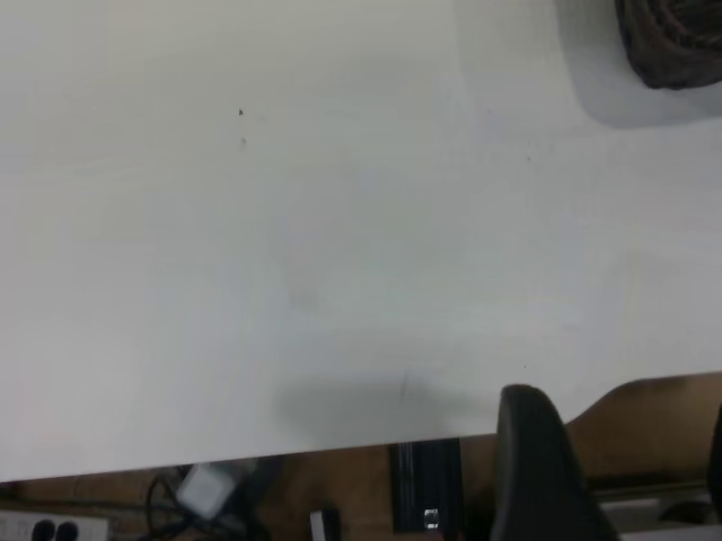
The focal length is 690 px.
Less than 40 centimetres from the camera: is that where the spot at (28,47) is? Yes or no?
No

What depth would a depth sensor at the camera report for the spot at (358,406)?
Roughly 43.7 centimetres

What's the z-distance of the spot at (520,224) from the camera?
Roughly 44.9 centimetres

